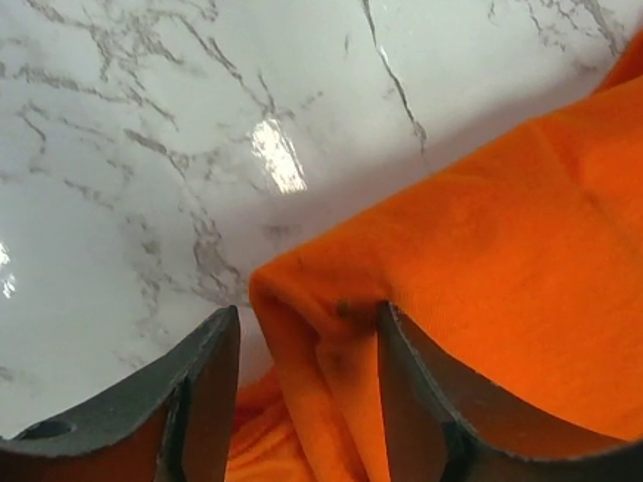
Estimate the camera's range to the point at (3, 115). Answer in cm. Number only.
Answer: 13.2
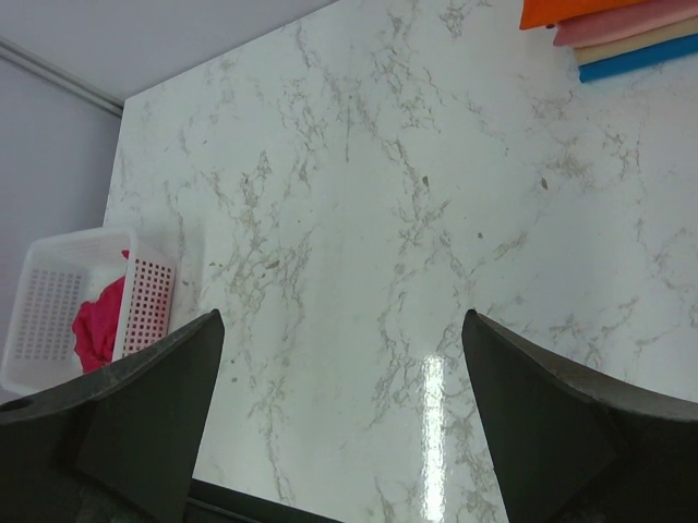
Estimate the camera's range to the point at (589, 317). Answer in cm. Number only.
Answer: 38.2
